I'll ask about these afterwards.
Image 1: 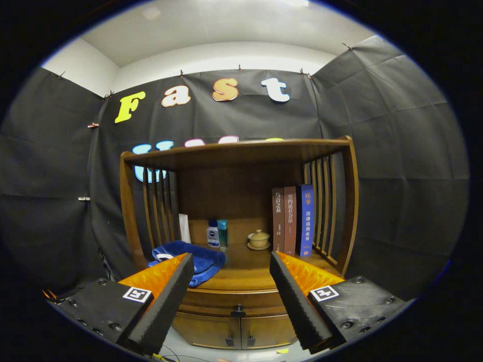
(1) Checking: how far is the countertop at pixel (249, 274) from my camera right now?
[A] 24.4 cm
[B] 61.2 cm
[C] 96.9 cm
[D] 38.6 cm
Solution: D
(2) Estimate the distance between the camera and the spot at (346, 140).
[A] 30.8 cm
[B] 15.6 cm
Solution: A
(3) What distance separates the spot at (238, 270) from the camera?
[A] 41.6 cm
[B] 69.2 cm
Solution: A
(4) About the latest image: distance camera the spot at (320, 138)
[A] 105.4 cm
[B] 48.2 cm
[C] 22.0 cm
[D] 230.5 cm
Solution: A
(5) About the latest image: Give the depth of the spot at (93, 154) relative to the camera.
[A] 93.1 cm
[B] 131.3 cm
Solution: A
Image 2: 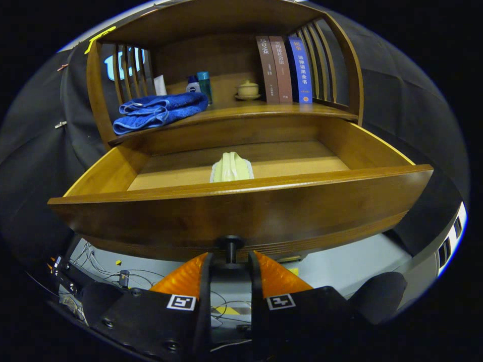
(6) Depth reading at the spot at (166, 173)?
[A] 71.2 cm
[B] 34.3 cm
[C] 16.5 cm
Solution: B
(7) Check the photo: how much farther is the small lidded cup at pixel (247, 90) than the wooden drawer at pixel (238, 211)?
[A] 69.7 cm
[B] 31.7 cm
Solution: B
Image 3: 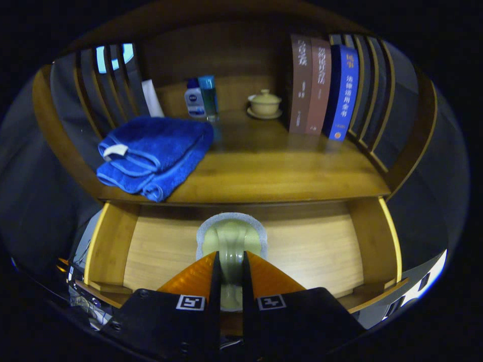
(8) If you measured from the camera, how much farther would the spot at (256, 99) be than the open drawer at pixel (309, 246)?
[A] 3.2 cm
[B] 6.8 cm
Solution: B
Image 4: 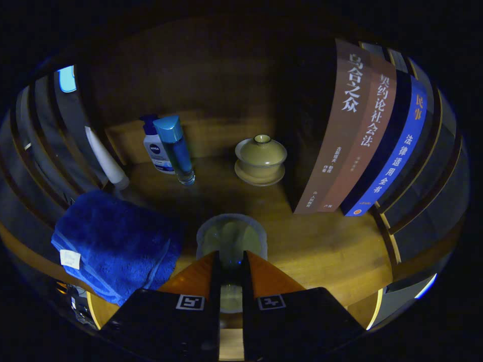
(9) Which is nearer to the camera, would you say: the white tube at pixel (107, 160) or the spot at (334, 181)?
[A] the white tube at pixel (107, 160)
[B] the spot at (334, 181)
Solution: B
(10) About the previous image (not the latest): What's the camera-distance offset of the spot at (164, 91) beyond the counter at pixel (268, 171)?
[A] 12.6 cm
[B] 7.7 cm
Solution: A
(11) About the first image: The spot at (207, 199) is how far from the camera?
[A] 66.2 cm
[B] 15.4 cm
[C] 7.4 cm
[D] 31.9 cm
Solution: A
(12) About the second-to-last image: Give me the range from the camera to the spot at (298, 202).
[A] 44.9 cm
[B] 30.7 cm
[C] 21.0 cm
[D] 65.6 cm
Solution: C
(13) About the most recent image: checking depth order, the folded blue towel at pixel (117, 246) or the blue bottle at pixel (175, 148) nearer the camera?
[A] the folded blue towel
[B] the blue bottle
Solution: A
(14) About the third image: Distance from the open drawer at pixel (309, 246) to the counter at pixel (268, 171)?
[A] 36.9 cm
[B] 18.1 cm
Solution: B
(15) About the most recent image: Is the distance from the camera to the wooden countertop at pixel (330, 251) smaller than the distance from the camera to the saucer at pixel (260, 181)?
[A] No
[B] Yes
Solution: B
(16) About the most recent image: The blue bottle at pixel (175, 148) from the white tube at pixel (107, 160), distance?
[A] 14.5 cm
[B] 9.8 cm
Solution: A
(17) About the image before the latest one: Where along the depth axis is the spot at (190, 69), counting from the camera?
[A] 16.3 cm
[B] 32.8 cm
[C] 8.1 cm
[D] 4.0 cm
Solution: B
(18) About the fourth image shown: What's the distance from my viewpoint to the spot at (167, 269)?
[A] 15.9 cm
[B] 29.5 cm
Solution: A
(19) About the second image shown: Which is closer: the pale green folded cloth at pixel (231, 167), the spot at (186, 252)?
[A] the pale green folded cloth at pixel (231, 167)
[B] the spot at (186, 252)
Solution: B
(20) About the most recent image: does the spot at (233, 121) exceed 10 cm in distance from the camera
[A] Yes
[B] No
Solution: A
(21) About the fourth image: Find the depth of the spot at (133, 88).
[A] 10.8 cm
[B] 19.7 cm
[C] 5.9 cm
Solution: B
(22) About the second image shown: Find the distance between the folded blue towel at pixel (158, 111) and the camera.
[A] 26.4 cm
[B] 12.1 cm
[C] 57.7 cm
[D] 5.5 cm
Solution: A
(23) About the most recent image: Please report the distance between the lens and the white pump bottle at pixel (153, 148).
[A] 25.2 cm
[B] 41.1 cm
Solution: A
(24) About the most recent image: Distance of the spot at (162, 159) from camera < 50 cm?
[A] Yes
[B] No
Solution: A
